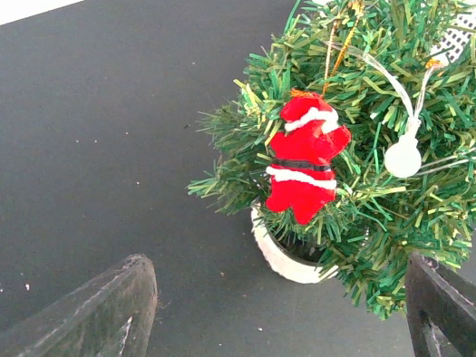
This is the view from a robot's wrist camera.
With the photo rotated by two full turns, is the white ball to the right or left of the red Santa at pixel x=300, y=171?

Right.

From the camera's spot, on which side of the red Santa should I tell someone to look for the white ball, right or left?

Right.

